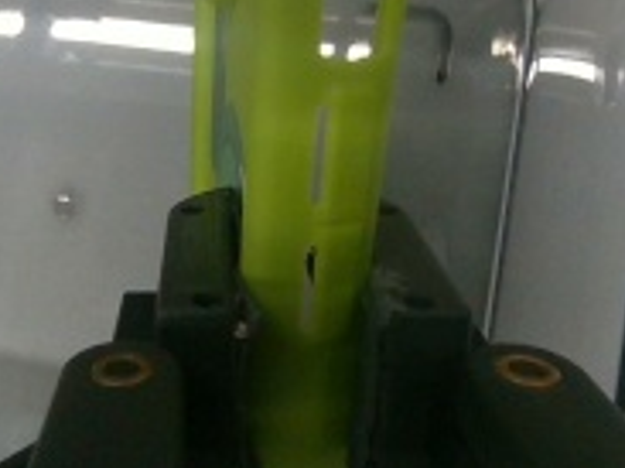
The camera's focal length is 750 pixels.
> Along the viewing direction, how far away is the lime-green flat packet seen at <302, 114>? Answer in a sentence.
By my estimate, the lime-green flat packet seen at <302, 114> is 7.3 cm from the camera.
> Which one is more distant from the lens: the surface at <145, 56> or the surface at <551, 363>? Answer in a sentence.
When the surface at <145, 56> and the surface at <551, 363> are compared by camera distance, the farther is the surface at <145, 56>.
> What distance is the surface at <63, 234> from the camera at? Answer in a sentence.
Measured from the camera, the surface at <63, 234> is 19.8 cm away.
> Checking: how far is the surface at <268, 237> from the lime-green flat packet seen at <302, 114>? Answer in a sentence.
The distance separating the surface at <268, 237> and the lime-green flat packet seen at <302, 114> is roughly 1.4 cm.
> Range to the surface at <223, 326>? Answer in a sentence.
The distance between the lens and the surface at <223, 326> is 7.5 cm.
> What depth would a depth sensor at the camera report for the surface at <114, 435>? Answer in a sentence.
The distance between the lens and the surface at <114, 435> is 6.1 cm.
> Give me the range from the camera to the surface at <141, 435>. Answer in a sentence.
From the lens, the surface at <141, 435> is about 6.1 cm away.
